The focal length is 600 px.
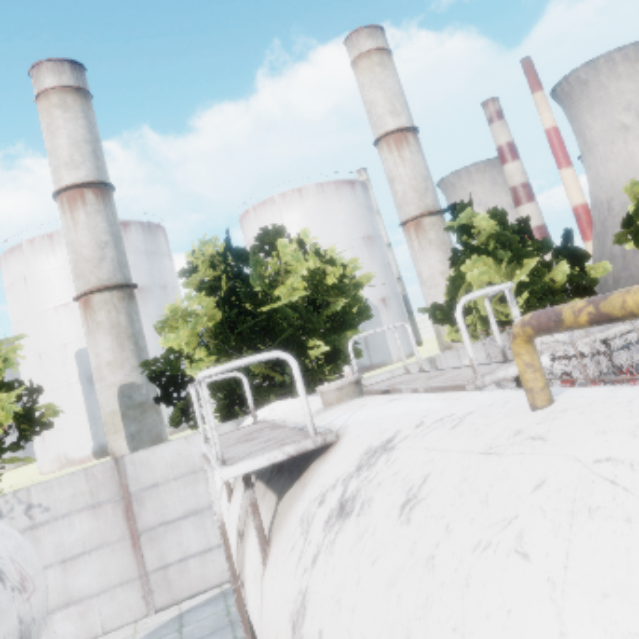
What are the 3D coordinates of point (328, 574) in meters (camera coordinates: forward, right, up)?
(3.63, 0.08, -1.41)

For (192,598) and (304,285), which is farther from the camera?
(304,285)

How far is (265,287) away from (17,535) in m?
10.4

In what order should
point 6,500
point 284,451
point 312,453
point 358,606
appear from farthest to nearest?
point 6,500
point 312,453
point 284,451
point 358,606

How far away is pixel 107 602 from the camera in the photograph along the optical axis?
15.8 m

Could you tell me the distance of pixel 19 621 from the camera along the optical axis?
906cm

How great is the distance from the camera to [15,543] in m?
10.4

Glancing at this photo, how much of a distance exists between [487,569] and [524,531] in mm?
185

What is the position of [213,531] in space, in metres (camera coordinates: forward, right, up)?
(16.39, -2.57, -5.21)

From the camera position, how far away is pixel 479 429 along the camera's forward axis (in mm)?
3262

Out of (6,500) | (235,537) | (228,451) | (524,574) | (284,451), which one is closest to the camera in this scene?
(524,574)

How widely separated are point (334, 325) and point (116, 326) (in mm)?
44294

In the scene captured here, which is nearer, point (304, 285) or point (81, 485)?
point (81, 485)

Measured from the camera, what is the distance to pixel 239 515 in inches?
291

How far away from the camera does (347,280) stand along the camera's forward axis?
22.8 metres

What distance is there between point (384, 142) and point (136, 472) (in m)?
60.3

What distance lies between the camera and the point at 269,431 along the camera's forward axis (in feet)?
23.6

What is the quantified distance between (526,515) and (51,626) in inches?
632

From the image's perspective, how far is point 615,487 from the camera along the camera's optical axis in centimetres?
216

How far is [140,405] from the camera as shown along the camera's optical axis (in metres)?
60.2

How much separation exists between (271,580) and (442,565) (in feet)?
9.00

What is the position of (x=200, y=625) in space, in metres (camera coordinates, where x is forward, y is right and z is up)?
(14.17, -2.44, -6.37)

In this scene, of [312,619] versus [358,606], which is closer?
[358,606]
